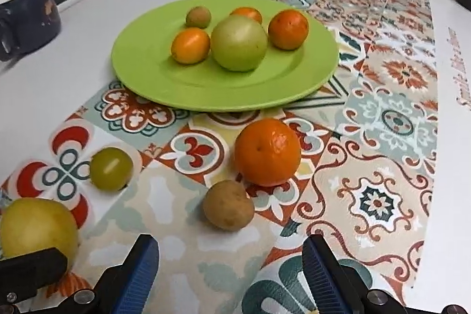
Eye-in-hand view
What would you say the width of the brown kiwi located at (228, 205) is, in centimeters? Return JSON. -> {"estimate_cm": 2.7}
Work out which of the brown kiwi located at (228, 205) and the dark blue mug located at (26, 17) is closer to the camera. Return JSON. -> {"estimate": "brown kiwi"}
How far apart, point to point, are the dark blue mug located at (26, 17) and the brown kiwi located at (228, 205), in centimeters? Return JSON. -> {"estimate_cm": 34.5}
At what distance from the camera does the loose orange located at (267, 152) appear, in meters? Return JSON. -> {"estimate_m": 0.162}
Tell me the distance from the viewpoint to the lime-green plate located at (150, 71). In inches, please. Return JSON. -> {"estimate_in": 9.6}
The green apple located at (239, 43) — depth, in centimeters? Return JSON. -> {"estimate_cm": 22.0}
